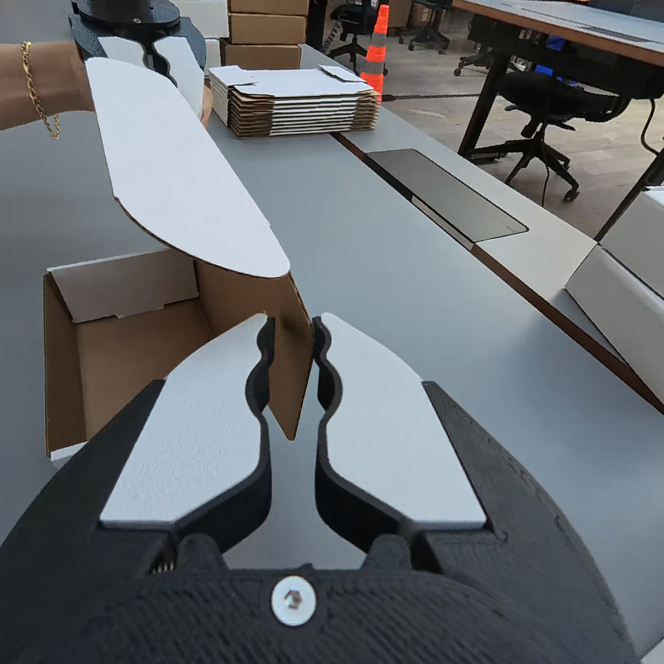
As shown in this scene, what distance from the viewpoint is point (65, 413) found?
0.202 metres

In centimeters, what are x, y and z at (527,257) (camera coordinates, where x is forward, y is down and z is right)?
(45.6, -8.3, 21.9)

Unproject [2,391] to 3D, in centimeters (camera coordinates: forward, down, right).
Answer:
(23.4, 4.2, -22.8)

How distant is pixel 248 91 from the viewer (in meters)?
0.558

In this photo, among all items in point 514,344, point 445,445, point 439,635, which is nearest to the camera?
point 439,635

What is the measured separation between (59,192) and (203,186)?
0.416 m

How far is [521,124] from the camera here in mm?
3229

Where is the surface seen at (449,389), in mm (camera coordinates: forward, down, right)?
(302, 46, 90)

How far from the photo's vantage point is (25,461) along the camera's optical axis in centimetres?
20.6

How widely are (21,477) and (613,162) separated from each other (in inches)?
144.50

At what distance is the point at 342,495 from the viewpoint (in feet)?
0.227

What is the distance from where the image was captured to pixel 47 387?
0.619 feet

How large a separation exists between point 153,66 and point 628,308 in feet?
1.411

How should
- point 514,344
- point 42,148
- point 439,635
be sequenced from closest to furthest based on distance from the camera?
point 439,635 → point 514,344 → point 42,148

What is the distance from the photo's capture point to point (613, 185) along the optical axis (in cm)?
261.3

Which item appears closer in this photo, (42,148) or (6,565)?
(6,565)

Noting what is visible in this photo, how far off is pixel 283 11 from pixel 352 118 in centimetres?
27.8

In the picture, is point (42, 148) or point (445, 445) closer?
point (445, 445)

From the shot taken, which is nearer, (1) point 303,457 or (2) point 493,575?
(2) point 493,575

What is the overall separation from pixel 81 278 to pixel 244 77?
19.58 inches

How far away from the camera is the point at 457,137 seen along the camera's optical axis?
9.568 ft

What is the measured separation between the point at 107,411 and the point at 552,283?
438 mm

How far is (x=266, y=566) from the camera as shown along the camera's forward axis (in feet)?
0.660
